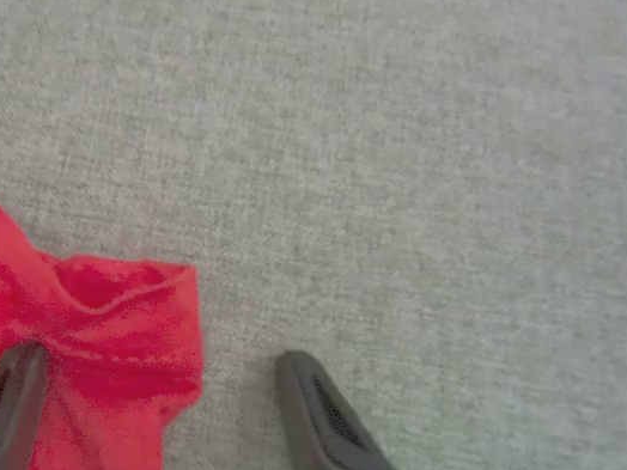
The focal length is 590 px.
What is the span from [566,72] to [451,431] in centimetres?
8.5

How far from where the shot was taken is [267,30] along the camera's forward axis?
0.440 ft

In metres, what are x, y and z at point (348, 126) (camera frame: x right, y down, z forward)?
(0.006, -0.021, 0.127)

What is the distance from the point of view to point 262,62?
13.0 centimetres

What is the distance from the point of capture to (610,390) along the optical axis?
112 mm

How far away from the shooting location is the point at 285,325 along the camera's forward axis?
104 mm

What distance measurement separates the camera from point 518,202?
0.421 ft

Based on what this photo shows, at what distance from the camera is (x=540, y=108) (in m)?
0.141

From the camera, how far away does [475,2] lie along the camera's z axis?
151 mm

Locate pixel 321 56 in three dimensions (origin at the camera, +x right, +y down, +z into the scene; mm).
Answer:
(1, -37, 134)

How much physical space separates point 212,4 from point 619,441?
4.43 inches

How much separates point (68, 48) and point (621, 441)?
12.3 cm

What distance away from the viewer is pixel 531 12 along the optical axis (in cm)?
15.4

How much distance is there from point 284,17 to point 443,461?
9.5 centimetres

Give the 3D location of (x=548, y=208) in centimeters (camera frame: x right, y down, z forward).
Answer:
(4.3, -0.4, 12.9)

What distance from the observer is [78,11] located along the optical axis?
0.409ft
